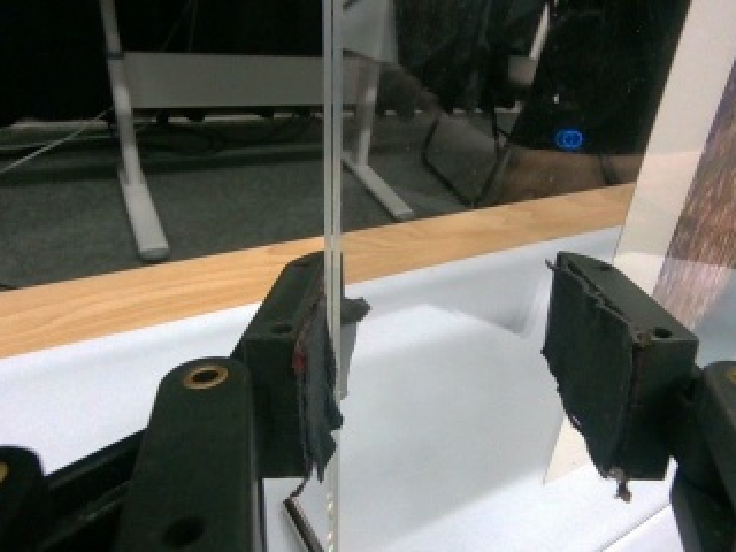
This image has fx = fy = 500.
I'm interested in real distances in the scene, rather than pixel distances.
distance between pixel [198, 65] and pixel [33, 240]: 0.67 meters.
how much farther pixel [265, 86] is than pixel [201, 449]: 1.56 meters.
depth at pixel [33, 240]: 1.32 meters.
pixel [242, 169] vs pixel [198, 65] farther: Pixel [242, 169].
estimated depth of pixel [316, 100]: 1.72 meters.
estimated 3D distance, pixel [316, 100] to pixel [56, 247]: 0.90 meters.
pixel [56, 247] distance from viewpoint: 1.31 meters.
